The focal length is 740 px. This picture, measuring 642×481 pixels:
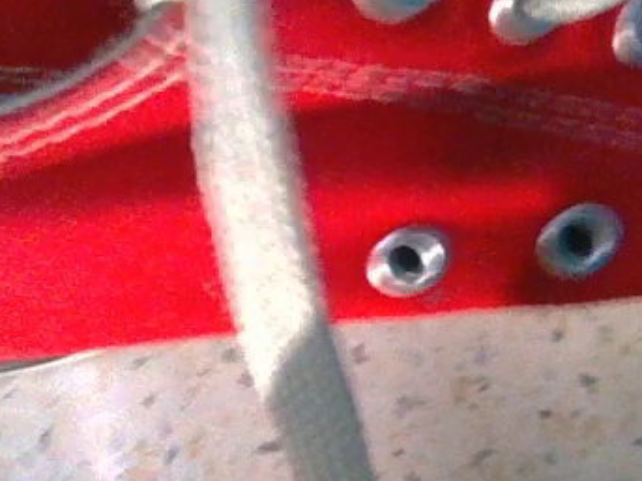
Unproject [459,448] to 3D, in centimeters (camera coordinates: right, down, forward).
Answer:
(2.3, 3.4, 11.8)

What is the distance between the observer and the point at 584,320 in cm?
11.7

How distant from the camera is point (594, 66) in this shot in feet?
0.26

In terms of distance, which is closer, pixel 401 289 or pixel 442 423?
pixel 401 289

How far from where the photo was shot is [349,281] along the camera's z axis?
85 millimetres

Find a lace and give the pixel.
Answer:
(262, 251)

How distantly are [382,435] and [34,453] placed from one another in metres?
0.06

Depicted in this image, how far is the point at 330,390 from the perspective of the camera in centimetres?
5.9

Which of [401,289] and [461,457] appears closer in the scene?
[401,289]

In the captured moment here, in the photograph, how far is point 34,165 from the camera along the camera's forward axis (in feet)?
0.28

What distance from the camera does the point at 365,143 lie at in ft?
0.27

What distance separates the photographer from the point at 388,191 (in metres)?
0.08

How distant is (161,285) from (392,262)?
2.7 cm

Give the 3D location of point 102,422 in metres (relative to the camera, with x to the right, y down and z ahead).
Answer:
(-0.039, 0.032, 0.129)

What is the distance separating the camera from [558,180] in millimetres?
78

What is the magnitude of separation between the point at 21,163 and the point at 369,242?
0.04 meters
